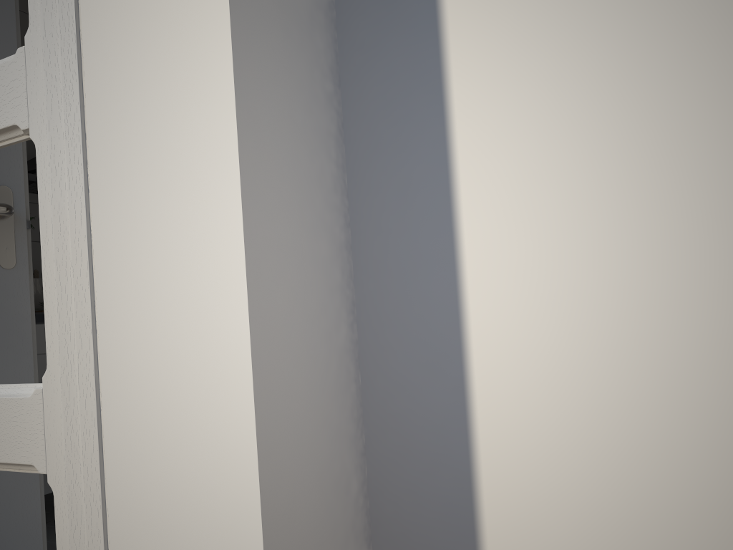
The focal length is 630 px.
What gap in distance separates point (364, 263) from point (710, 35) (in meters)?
0.42

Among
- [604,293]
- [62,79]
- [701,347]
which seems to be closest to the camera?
[701,347]

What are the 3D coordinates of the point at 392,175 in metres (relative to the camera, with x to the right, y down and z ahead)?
(0.03, -0.15, 0.75)

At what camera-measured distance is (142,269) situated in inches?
25.4

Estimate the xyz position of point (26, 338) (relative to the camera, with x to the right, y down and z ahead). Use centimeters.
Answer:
(-90, 10, 167)

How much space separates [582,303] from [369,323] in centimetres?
25

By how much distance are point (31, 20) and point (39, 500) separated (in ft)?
4.28

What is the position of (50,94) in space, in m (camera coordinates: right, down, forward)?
(-0.36, -0.23, 0.71)

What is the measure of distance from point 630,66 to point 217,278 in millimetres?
455

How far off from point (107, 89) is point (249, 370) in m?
0.34

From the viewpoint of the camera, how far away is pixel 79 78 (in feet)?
2.26

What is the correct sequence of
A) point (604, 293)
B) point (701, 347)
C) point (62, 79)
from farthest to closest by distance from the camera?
point (62, 79)
point (604, 293)
point (701, 347)

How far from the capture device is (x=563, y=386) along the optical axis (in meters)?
0.66

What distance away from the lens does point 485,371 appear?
70 cm

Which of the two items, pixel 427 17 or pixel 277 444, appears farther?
pixel 427 17

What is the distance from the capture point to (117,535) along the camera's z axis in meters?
0.66

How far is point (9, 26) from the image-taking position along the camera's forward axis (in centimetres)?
170

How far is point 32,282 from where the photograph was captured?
67.5 inches

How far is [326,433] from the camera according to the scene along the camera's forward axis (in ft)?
2.26

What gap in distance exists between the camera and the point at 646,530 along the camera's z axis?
622 mm

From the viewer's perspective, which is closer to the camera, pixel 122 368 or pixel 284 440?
pixel 284 440

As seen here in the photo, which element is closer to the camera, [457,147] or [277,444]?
[277,444]

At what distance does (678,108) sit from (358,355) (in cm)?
43
